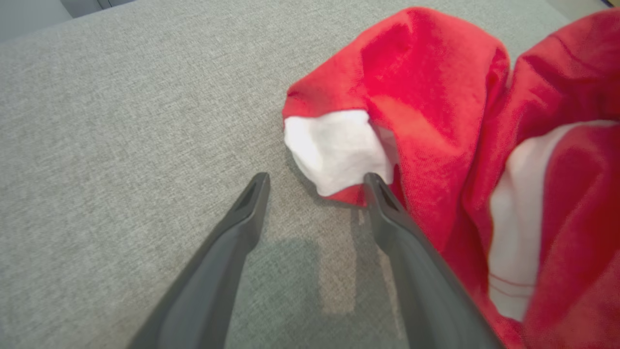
The camera is separated from pixel (216,313) by 6.3 cm.
The distance between the lens and pixel (402,274) is 6.8 cm.
Measured in 3D, the distance from pixel (245,23) to pixel (152,102) is 8.9 cm.
Pixel (426,64) has a depth from the camera of 9.9 cm.
Relative to the camera, pixel (135,62) sits at a depth of 14.0 cm.
Measured from the camera, pixel (245,23) is 16.9 cm away.
The estimated distance from pixel (402,274) to pixel (452,191) is 4.1 cm.
